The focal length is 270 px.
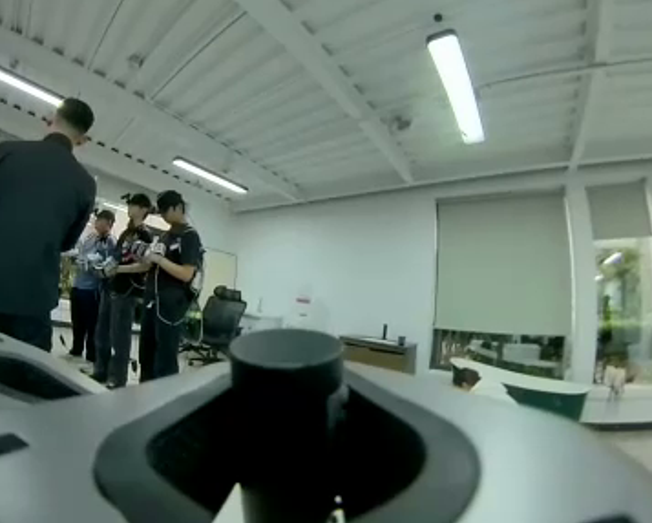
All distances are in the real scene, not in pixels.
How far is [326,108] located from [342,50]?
72.6cm

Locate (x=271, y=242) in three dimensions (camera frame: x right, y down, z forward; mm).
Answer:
(-963, -329, 4788)

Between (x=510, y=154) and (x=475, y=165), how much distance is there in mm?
419

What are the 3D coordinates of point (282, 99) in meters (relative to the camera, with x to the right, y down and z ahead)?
(-0.392, -1.515, 2.291)

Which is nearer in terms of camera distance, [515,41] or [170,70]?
[515,41]

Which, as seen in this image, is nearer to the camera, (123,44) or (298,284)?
(123,44)

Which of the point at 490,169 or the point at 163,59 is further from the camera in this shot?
the point at 490,169

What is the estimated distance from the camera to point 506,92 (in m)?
1.881

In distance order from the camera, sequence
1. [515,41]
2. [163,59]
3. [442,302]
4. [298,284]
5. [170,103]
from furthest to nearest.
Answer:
[298,284], [442,302], [170,103], [163,59], [515,41]

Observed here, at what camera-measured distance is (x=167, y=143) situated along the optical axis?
10.525 feet

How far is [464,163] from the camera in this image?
3.020 metres

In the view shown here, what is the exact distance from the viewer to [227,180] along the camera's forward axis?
3459mm

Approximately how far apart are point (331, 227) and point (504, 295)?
250.5cm

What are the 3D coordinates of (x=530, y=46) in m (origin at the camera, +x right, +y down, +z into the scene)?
(1.510, -1.443, 1.386)

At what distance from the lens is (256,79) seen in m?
2.026

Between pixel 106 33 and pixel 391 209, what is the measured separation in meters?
3.754

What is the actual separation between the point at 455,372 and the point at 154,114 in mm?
3981

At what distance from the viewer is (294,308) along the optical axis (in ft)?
12.400

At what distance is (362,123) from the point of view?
226.2 cm

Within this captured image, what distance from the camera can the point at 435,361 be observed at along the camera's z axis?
3.208 meters

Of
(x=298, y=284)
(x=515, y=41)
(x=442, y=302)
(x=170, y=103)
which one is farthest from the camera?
(x=298, y=284)

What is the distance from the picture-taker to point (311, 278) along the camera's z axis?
4.234 meters

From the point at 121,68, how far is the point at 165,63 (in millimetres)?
522
